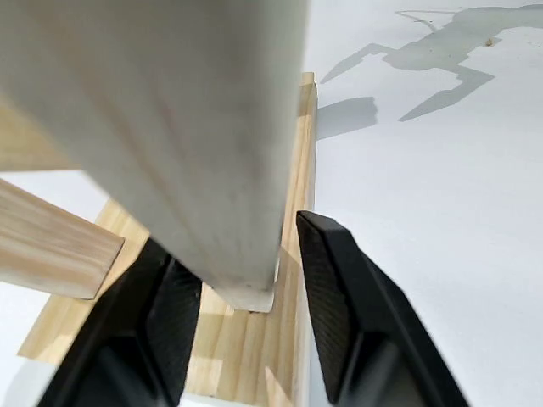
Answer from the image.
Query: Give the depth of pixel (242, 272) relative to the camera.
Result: 7.2 cm.
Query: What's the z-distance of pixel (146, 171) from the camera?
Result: 4.2 cm.
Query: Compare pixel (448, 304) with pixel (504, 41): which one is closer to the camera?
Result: Pixel (448, 304).
